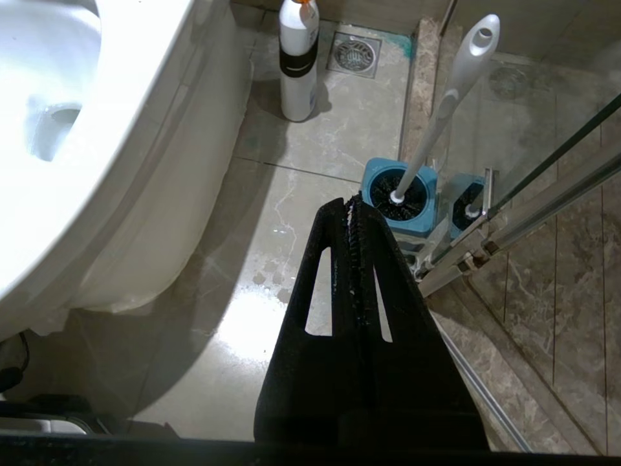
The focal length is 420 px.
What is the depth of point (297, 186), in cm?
75.7
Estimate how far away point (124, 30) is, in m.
0.360
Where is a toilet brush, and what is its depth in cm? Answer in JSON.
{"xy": [447, 96], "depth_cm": 36.9}
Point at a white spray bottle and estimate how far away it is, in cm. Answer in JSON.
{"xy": [297, 59], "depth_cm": 64.5}
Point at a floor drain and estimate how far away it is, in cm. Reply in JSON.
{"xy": [357, 53], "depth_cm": 86.3}
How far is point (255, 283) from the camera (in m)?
0.699
